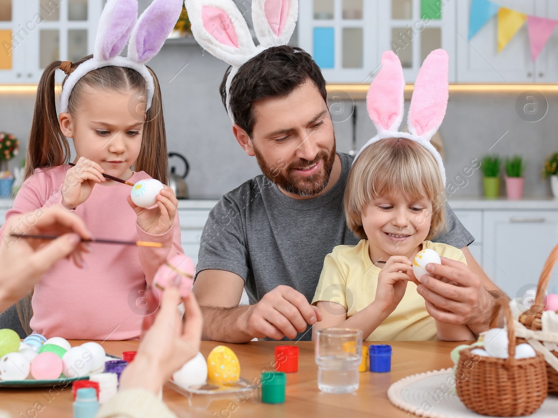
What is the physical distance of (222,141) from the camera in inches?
158

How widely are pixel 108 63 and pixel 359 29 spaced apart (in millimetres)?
2109

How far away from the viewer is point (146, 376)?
2.26 feet

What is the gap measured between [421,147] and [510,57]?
2.17 meters

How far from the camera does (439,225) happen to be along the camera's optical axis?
181 centimetres

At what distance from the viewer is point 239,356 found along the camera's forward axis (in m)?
1.34

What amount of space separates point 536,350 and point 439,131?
122 inches

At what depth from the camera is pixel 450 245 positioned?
184 cm

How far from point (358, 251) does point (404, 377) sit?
0.66 m

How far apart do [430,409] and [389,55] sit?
1000 mm

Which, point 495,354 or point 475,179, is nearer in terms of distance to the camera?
point 495,354

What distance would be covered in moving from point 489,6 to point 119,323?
8.97 ft

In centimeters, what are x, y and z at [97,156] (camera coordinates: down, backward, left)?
(-13, -168, 44)

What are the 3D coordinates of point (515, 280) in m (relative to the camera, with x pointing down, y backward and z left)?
(0.34, -3.48, -1.13)

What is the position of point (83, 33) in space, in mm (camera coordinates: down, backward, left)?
(-912, -3627, 1015)

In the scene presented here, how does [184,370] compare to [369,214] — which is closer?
[184,370]

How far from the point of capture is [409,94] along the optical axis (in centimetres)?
390

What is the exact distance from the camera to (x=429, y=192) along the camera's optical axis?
67.7 inches

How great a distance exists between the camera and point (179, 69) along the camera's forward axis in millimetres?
3950

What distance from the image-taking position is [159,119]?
1874 millimetres

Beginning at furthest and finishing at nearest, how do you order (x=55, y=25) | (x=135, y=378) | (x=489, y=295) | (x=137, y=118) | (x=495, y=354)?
1. (x=55, y=25)
2. (x=137, y=118)
3. (x=489, y=295)
4. (x=495, y=354)
5. (x=135, y=378)

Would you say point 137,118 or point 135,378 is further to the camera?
point 137,118

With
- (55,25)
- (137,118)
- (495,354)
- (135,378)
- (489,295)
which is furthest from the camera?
(55,25)
